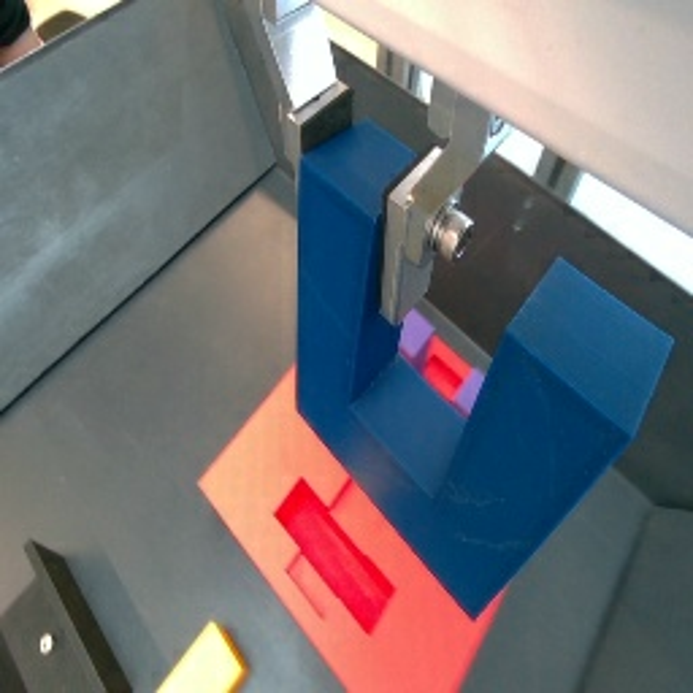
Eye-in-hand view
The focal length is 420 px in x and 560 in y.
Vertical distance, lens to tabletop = 40.8 centimetres
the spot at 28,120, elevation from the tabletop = 12.1 centimetres
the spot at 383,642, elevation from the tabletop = 5.4 centimetres
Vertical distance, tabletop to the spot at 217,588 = 0.0 centimetres
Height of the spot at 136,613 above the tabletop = 0.0 centimetres
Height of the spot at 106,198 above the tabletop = 6.1 centimetres
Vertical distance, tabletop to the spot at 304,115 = 32.8 centimetres
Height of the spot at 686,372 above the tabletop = 11.8 centimetres
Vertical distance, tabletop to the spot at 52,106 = 12.1 centimetres
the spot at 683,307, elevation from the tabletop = 15.1 centimetres
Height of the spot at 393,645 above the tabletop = 5.4 centimetres
